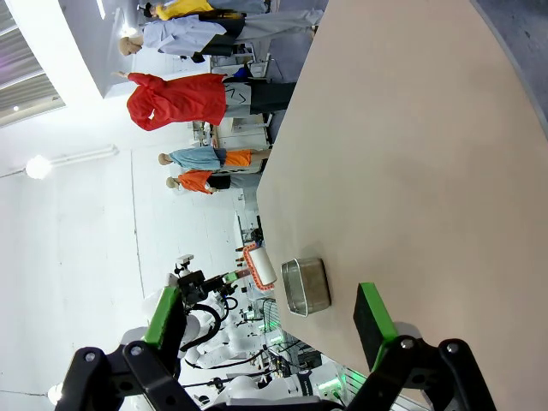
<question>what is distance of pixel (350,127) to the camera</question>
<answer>0.434 m</answer>
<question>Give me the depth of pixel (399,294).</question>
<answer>0.366 m</answer>
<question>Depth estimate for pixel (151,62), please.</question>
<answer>4.258 m</answer>
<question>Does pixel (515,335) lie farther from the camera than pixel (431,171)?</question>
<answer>no</answer>
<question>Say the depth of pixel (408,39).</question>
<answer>0.271 m</answer>
